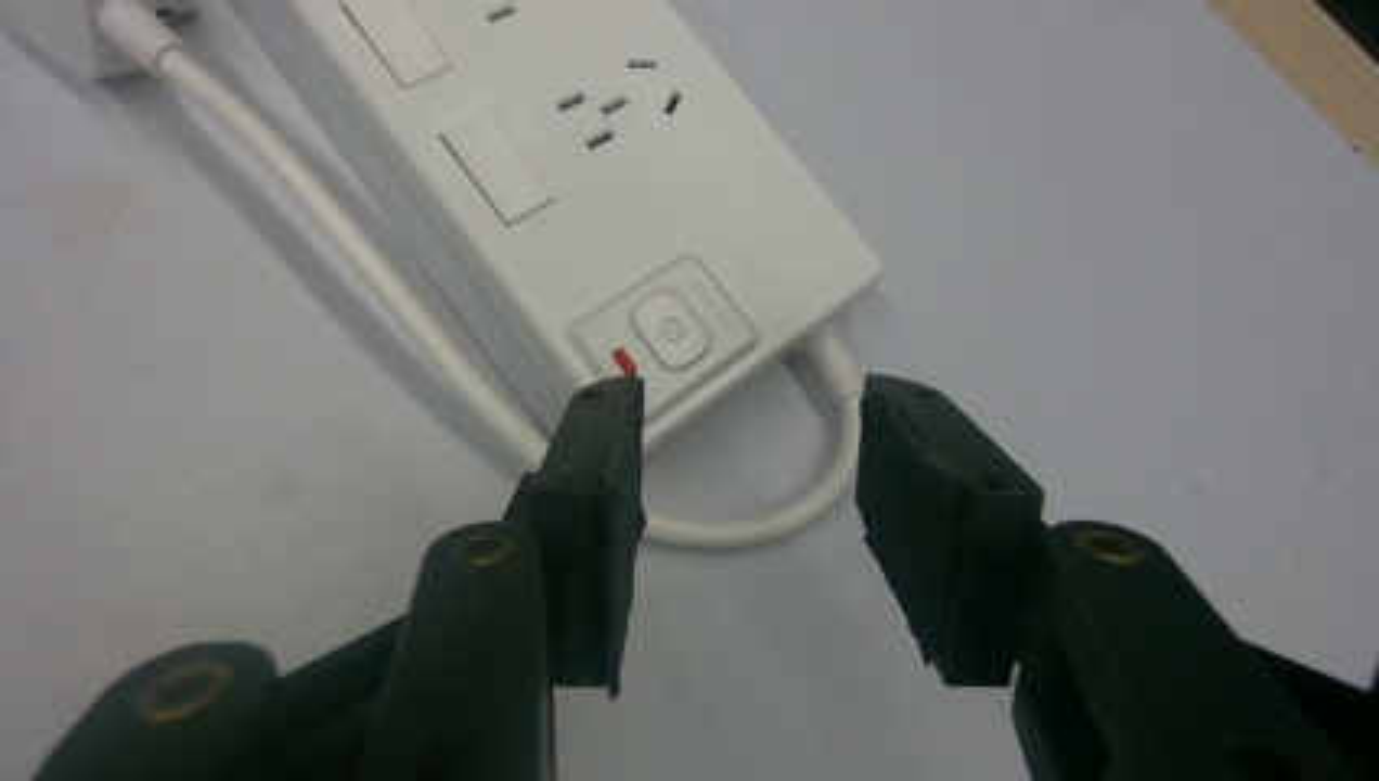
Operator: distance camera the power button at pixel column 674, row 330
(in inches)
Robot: Approx. 6.5 inches.
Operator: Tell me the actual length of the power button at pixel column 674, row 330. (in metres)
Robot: Approx. 0.019 metres.
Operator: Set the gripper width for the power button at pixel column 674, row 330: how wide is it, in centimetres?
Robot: Approx. 1.3 centimetres.
